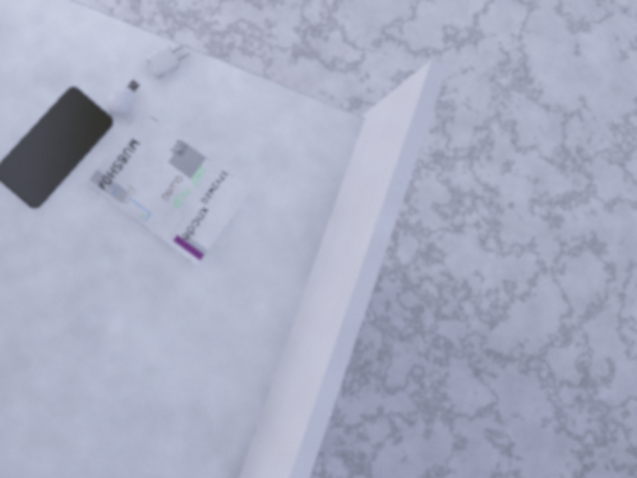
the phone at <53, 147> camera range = 5 feet.
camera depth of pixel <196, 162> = 5 feet.
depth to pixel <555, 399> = 8 feet.
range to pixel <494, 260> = 8 feet.
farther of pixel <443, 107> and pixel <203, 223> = Pixel <443, 107>.
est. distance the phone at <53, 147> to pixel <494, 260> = 4 feet.
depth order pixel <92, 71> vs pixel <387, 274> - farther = Pixel <387, 274>.
